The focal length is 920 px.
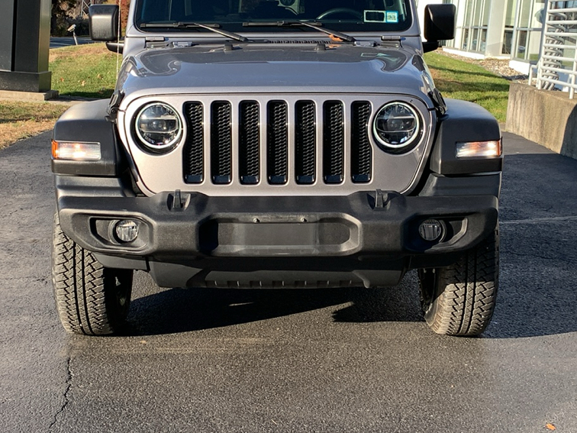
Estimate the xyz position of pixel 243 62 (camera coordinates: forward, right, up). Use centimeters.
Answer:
(426, -21, 72)

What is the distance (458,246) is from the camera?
3891 mm

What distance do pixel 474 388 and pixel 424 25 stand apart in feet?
7.70

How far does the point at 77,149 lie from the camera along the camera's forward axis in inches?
153

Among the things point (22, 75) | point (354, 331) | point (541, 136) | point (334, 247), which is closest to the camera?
point (334, 247)

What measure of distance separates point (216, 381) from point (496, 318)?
172cm

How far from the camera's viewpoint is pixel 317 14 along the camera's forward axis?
5362 mm

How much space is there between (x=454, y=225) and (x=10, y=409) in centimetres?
196

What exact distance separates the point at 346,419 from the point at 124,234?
3.86ft

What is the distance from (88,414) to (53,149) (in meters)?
1.13

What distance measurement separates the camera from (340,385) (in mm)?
4075

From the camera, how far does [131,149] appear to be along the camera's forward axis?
155 inches

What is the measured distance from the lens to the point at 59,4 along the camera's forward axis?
65.6 m

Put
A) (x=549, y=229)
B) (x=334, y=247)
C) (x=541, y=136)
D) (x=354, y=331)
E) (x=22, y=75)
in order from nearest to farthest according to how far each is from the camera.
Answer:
(x=334, y=247) < (x=354, y=331) < (x=549, y=229) < (x=541, y=136) < (x=22, y=75)

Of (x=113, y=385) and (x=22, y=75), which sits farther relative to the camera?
(x=22, y=75)

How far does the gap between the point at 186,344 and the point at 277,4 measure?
2094mm

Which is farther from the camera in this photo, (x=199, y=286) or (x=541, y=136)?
(x=541, y=136)

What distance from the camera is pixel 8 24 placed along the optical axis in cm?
1476

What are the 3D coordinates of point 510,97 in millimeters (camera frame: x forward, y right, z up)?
(13946, 3372, 1806)

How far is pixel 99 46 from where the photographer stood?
3299 cm

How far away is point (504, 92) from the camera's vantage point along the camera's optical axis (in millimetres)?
18941

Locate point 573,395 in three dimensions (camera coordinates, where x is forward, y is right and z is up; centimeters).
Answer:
(402, 122, -77)

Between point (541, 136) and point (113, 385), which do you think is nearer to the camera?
point (113, 385)
